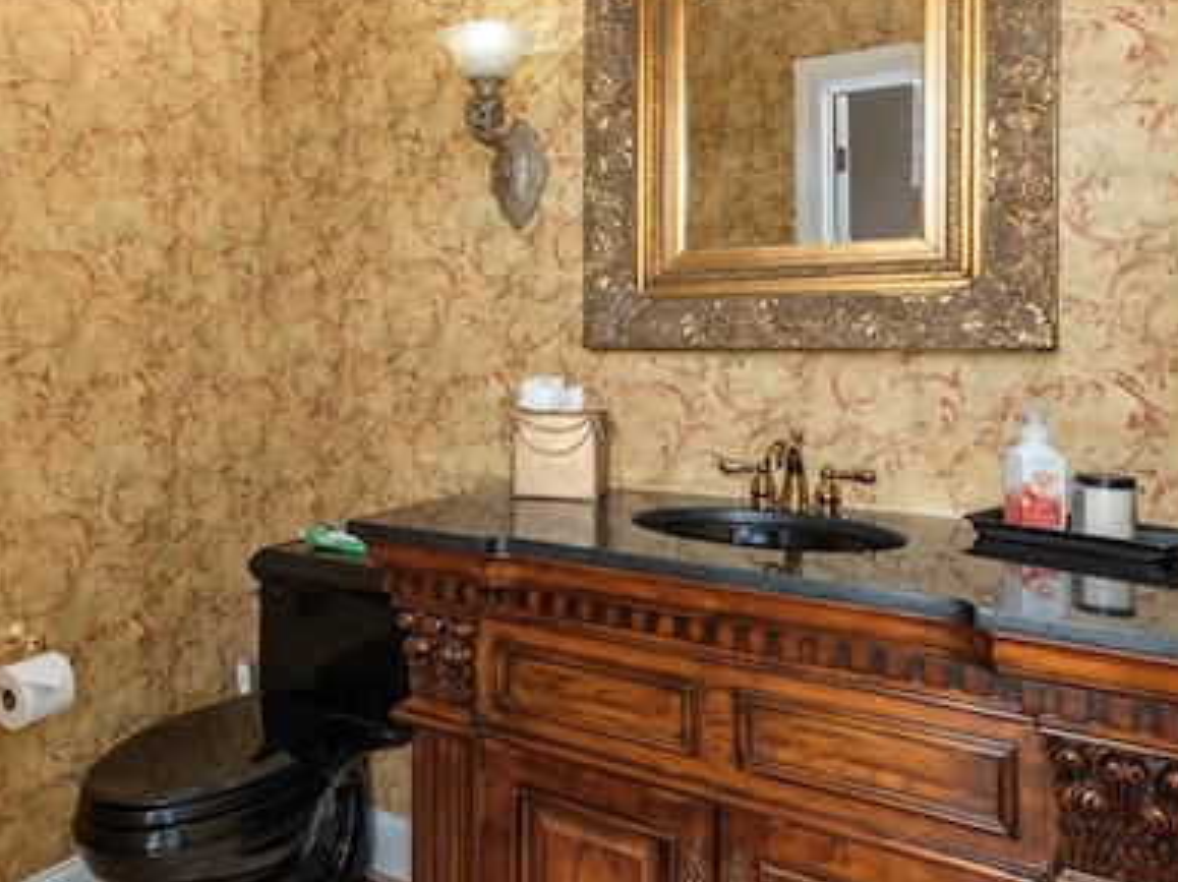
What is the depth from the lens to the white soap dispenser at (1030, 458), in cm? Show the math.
Opposite edges: (1033, 401), (1033, 528)
Physical span across the view: about 18.7 cm
Span in pixels = 528 - 401 = 127 px
Focal length: about 890 px
Distance = focal length * physical span / span in pixels = 890 * 18.7 / 127 = 131.0 cm
